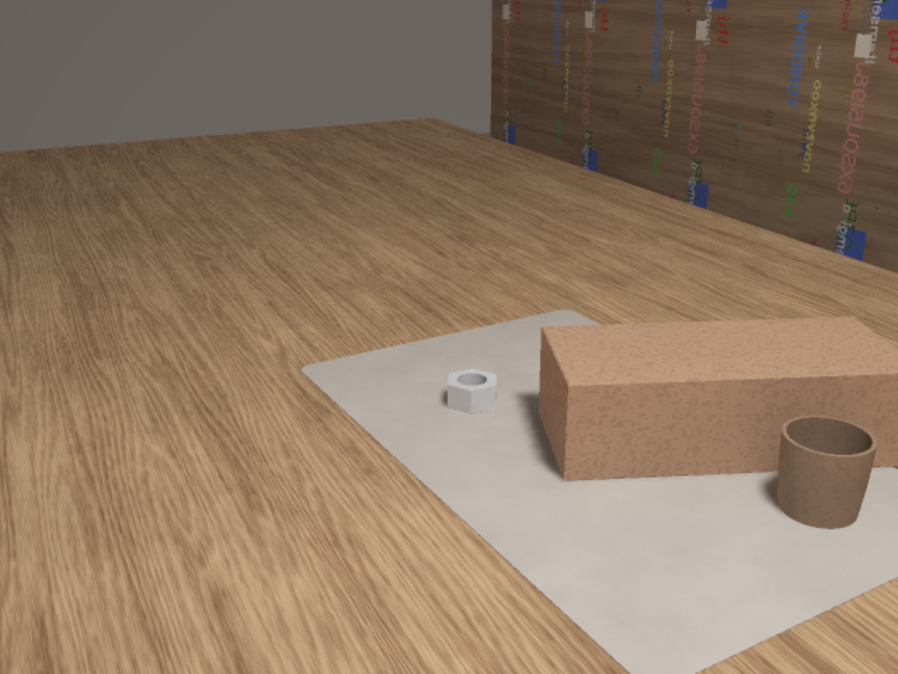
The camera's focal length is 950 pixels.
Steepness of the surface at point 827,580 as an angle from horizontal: 0 degrees
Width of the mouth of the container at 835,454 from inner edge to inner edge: 4.3 cm
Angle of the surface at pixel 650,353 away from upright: 90 degrees
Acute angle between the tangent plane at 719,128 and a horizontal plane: 90 degrees
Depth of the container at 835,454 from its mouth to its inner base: 4.1 cm
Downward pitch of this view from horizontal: 22 degrees
